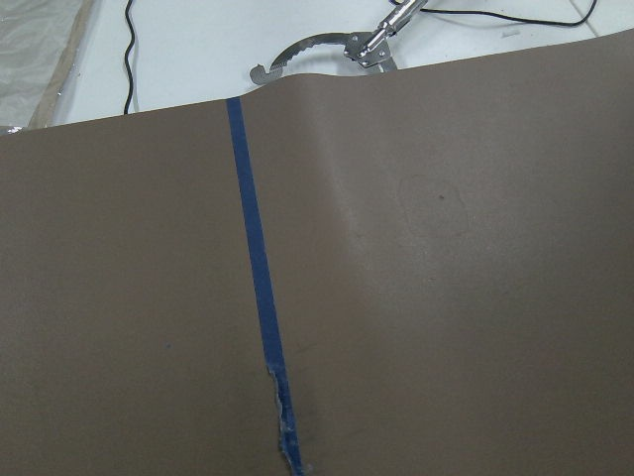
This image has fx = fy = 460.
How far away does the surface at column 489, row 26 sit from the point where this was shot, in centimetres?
53.1 cm
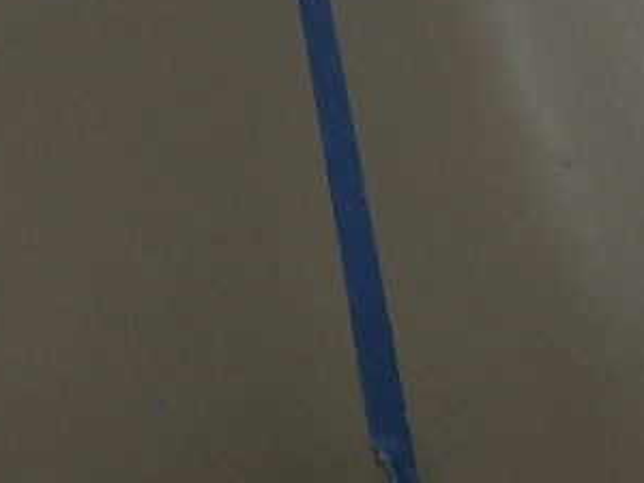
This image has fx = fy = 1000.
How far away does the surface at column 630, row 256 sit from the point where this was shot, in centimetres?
26.3 cm
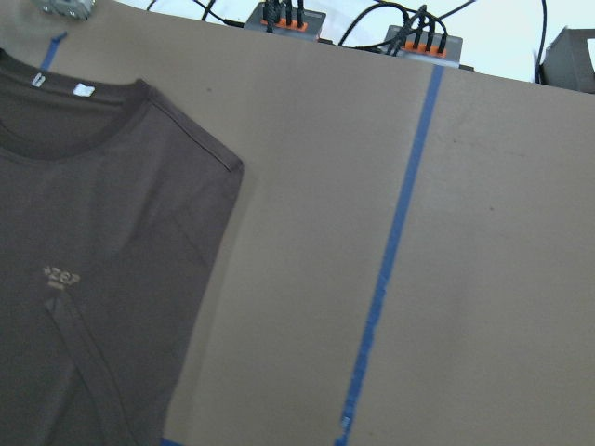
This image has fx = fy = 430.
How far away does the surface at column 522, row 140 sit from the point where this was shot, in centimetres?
39.8 cm
